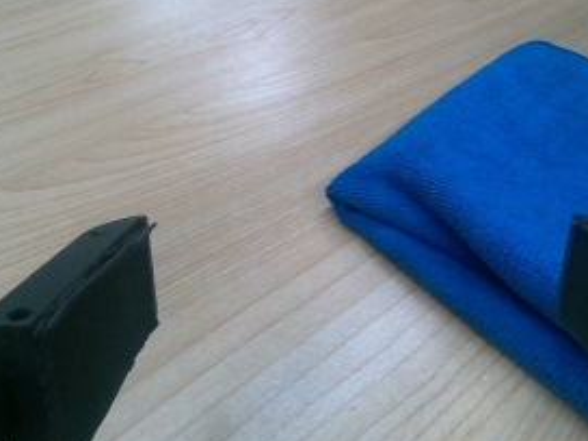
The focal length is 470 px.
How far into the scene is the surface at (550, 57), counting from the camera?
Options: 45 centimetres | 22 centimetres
22 centimetres
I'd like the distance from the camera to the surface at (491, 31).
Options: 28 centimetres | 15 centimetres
28 centimetres
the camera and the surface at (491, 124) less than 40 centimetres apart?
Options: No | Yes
Yes
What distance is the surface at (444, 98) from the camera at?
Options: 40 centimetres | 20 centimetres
20 centimetres
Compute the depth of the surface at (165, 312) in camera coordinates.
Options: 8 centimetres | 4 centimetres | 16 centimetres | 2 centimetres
16 centimetres
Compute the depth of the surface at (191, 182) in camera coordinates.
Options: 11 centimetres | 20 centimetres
20 centimetres
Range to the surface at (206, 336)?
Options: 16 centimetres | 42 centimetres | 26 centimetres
16 centimetres
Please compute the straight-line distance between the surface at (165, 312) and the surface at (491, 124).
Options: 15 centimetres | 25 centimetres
15 centimetres
